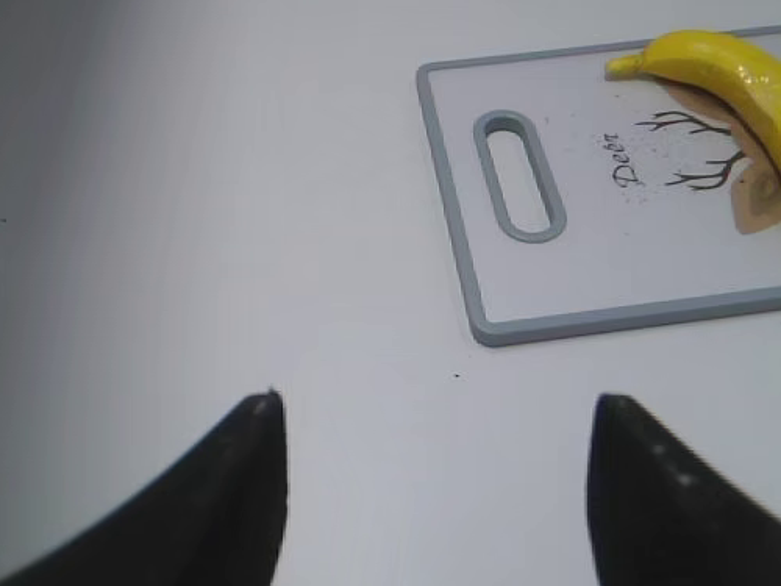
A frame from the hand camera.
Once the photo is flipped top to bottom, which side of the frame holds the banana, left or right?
right
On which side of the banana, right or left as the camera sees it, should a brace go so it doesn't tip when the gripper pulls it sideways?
left
